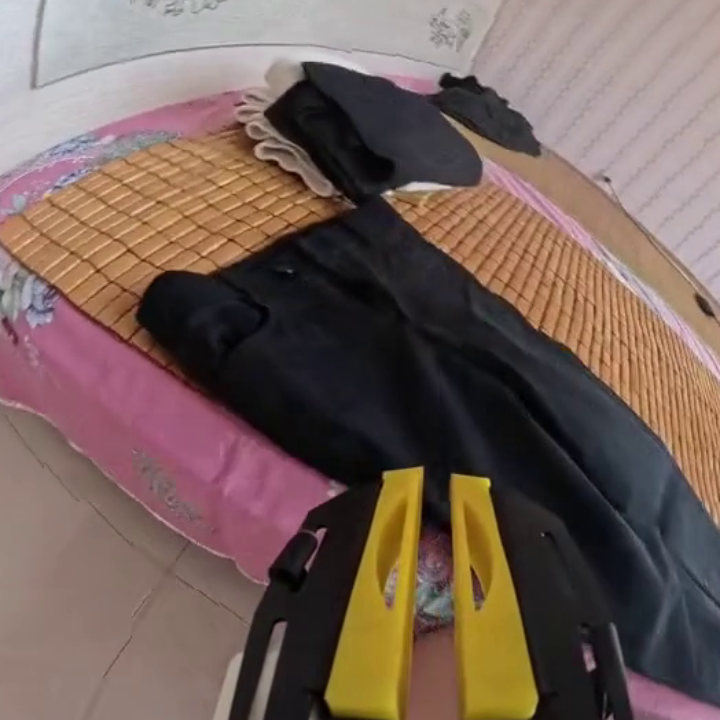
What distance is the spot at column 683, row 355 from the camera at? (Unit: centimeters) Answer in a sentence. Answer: From the viewpoint of this photo, the spot at column 683, row 355 is 78.8 centimeters away.
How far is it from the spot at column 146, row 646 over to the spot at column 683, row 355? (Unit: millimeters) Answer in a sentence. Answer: The Euclidean distance from the spot at column 146, row 646 to the spot at column 683, row 355 measures 1393 millimeters.
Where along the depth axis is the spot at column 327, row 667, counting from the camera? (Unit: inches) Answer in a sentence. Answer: From the viewpoint of this photo, the spot at column 327, row 667 is 2.2 inches away.
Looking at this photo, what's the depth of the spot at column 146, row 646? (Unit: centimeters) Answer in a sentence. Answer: From the viewpoint of this photo, the spot at column 146, row 646 is 53.7 centimeters away.
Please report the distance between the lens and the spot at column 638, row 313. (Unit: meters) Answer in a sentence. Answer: The distance from the camera to the spot at column 638, row 313 is 0.804 meters.
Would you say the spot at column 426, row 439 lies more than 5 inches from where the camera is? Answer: Yep
